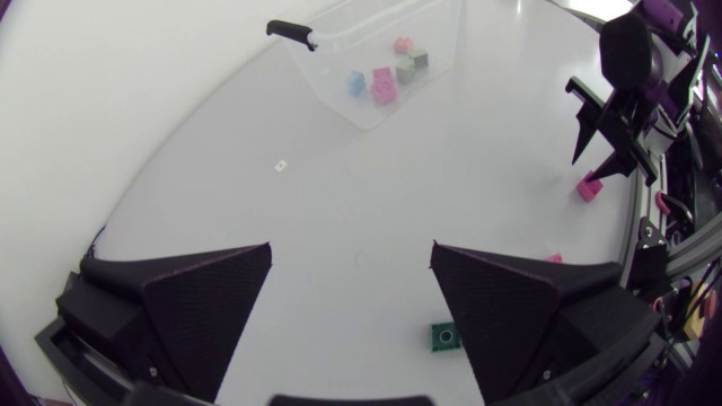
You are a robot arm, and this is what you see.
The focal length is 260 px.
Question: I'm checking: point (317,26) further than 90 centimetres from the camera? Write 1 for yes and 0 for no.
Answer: 0

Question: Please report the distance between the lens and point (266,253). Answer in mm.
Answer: Approx. 99 millimetres.

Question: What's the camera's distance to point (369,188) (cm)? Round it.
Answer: Approx. 33 centimetres.

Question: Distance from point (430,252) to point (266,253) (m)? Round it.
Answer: Approx. 0.22 metres.

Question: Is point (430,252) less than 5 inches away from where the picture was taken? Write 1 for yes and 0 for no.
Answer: 0

